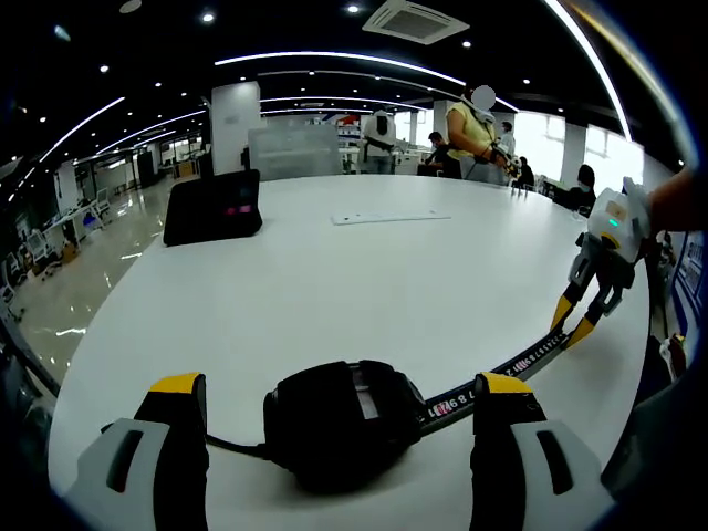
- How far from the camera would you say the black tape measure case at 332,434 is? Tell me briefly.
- The distance from the camera to the black tape measure case at 332,434 is 81 millimeters.
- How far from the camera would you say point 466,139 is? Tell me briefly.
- The distance from the camera to point 466,139 is 1145 millimeters.
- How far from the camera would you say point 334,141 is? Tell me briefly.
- The distance from the camera to point 334,141 is 1094 millimeters.
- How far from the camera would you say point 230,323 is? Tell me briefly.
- The distance from the camera to point 230,323 is 235 millimeters.
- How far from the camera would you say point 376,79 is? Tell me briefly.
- The distance from the camera to point 376,79 is 4083 millimeters.
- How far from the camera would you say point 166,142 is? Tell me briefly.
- The distance from the camera to point 166,142 is 4012 millimeters.
